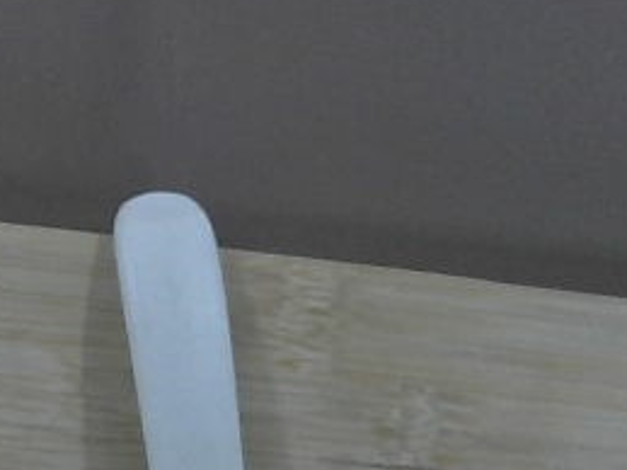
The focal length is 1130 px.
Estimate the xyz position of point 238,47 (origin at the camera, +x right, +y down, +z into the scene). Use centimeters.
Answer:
(-1.4, -3.5, 21.2)

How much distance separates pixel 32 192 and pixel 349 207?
6.0 centimetres

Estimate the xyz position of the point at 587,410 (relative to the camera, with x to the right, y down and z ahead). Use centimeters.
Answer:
(4.8, 3.1, 20.6)

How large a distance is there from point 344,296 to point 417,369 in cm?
1.8

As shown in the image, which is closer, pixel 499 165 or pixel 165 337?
pixel 165 337

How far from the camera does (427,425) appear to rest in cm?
20.2

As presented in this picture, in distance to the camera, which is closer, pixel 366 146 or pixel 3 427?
pixel 3 427

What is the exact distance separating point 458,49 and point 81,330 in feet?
0.293

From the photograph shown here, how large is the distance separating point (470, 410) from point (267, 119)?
0.211 feet

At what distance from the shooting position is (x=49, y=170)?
205 millimetres

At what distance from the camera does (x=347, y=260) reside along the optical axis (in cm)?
21.5

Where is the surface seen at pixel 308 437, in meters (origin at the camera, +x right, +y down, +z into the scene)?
(-0.001, 0.035, 0.198)

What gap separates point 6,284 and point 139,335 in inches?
1.05

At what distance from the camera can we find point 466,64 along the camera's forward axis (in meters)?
0.219

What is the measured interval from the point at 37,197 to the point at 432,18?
82 millimetres

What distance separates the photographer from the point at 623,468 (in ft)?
0.680

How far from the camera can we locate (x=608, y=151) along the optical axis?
0.730ft

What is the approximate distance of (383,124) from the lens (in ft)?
0.708

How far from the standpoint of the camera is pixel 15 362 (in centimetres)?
19.0

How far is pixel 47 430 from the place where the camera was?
191 mm
